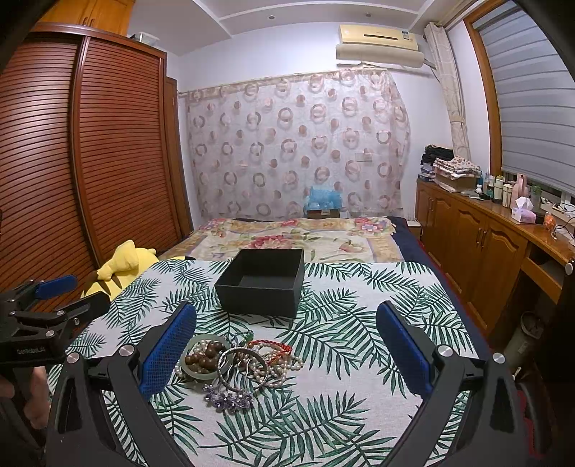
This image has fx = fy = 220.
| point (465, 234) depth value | 1.14 m |
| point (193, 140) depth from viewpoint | 2.12 m |
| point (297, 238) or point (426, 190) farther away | point (426, 190) |
